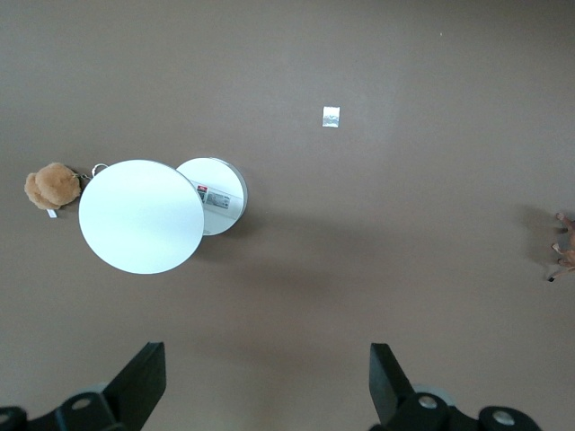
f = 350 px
The spot at (334, 31) vs the spot at (210, 312): is the first one farther from the camera?

no

Estimate the distance between the camera and the spot at (325, 241). In cm, please.

~56.0 centimeters

What depth would a depth sensor at the camera report for the spot at (508, 199), in cm?

~53.9 centimeters

State how much farther from the camera the spot at (455, 347) is than the spot at (121, 33). In cm, please.

~7.8 centimeters

